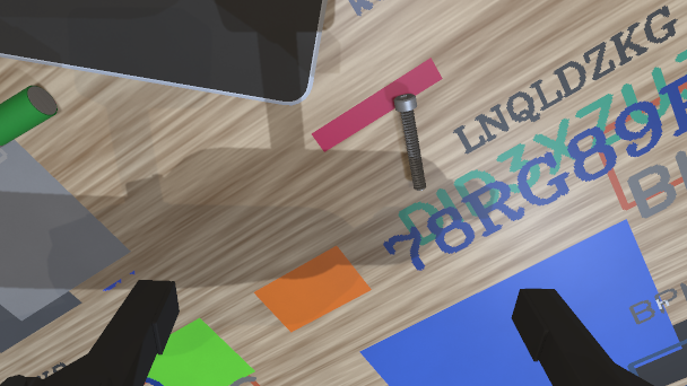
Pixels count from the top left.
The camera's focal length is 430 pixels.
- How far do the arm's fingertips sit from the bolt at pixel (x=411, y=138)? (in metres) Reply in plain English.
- The gap between the jaw tips and the bolt at pixel (x=411, y=138) is about 0.088 m.
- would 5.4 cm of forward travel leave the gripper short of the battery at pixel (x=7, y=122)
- yes
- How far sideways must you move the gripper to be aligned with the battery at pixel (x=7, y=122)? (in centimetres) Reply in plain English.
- Laterally, the battery at pixel (x=7, y=122) lies away from the gripper tips by 13.4 cm to the left.
